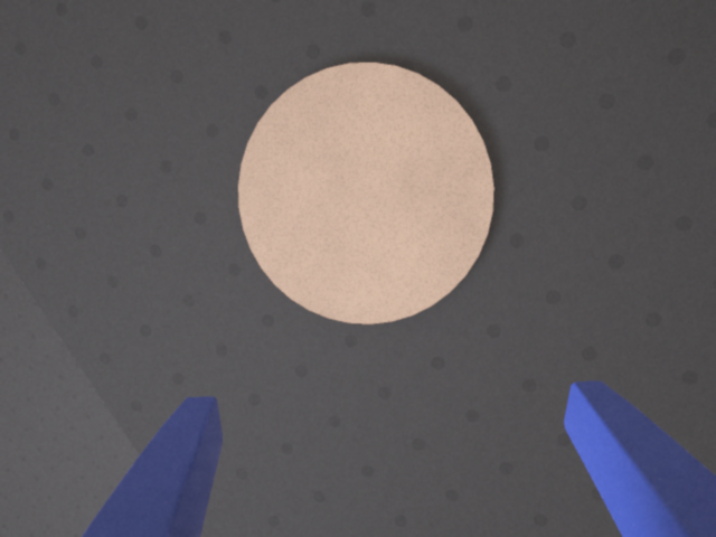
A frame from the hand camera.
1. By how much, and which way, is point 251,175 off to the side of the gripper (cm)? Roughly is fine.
Left by 4 cm.
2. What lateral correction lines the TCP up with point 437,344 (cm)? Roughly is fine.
Right by 3 cm.
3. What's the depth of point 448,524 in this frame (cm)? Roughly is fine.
~23 cm.
